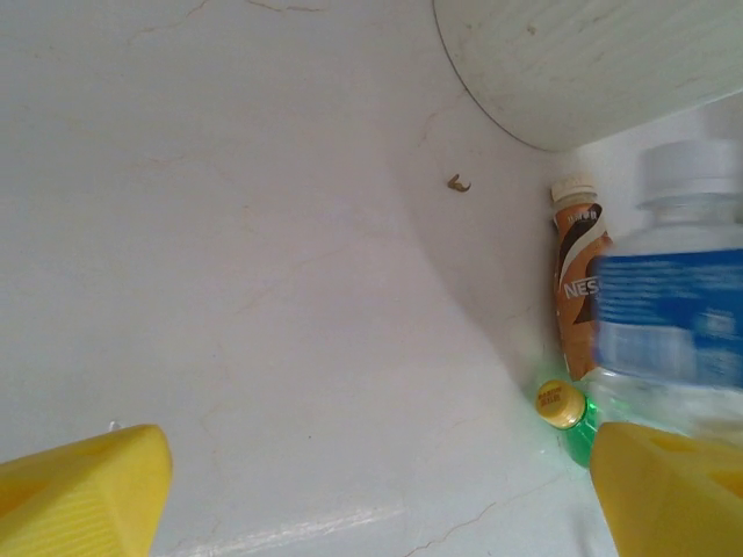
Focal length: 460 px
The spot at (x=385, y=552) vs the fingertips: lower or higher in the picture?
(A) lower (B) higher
A
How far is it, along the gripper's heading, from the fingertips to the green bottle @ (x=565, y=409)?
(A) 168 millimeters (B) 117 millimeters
A
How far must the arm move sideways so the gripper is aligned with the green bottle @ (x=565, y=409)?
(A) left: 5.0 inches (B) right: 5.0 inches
B
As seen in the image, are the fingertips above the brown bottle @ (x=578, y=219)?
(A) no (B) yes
A
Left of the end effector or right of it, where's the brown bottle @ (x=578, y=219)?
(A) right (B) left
A
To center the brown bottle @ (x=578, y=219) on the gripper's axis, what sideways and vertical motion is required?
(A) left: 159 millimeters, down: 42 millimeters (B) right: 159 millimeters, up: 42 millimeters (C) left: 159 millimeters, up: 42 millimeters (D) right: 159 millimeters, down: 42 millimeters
D
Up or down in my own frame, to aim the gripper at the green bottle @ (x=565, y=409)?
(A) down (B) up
A
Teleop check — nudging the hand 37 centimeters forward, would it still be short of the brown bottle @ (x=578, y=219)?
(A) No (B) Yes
A
